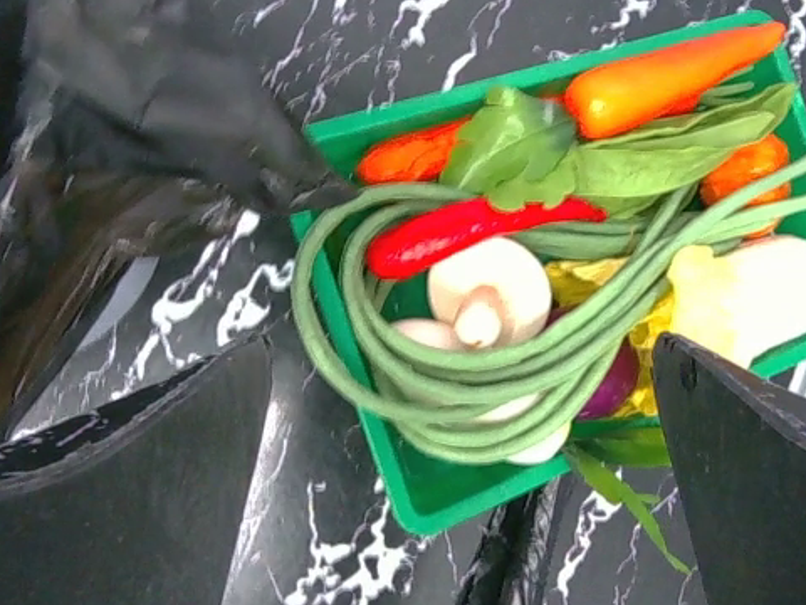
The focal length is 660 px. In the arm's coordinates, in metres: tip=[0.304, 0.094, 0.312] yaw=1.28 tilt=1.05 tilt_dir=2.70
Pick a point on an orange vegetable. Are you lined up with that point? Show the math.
Orange vegetable: at (617, 98)
Spot straight below the gripper: (366, 364)
Error right in the picture ~ 0.155 m
Error up in the picture ~ 0.166 m
Picture right, in the arm's axes = (cos(yaw), sin(yaw)) = (cos(1.28), sin(1.28)) = (0.287, 0.958)
Picture up, in the arm's axes = (-sin(yaw), cos(yaw)) = (-0.958, 0.287)
Move = error right * picture right + error up * picture up = 0.155 * (0.287, 0.958) + 0.166 * (-0.958, 0.287) = (-0.115, 0.196) m
Goal = tip + move = (0.304, 0.094) + (-0.115, 0.196) = (0.189, 0.290) m
Length of the move = sqrt((-0.115)**2 + 0.196**2) = 0.227 m
Lined up (within 0.02 m)? 0.227 >= 0.02, so no
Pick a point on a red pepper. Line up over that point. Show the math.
Red pepper: at (403, 251)
Spot straight below the gripper: (366, 364)
Error right in the picture ~ 0.023 m
Error up in the picture ~ 0.067 m
Picture right, in the arm's axes = (cos(yaw), sin(yaw)) = (cos(1.28), sin(1.28)) = (0.287, 0.958)
Picture up, in the arm's axes = (-sin(yaw), cos(yaw)) = (-0.958, 0.287)
Move = error right * picture right + error up * picture up = 0.023 * (0.287, 0.958) + 0.067 * (-0.958, 0.287) = (-0.058, 0.041) m
Goal = tip + move = (0.304, 0.094) + (-0.058, 0.041) = (0.246, 0.135) m
Length of the move = sqrt((-0.058)**2 + 0.041**2) = 0.071 m
Lined up to begin with (within 0.02 m)? 0.071 >= 0.02, so no
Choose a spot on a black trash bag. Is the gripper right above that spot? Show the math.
Black trash bag: at (104, 133)
Spot straight below the gripper: (366, 364)
Error right in the picture ~ -0.086 m
Error up in the picture ~ 0.057 m
Picture right, in the arm's axes = (cos(yaw), sin(yaw)) = (cos(1.28), sin(1.28)) = (0.287, 0.958)
Picture up, in the arm's axes = (-sin(yaw), cos(yaw)) = (-0.958, 0.287)
Move = error right * picture right + error up * picture up = -0.086 * (0.287, 0.958) + 0.057 * (-0.958, 0.287) = (-0.079, -0.066) m
Goal = tip + move = (0.304, 0.094) + (-0.079, -0.066) = (0.225, 0.028) m
Length of the move = sqrt((-0.079)**2 + (-0.066)**2) = 0.103 m
Lined up (within 0.02 m)? 0.103 >= 0.02, so no
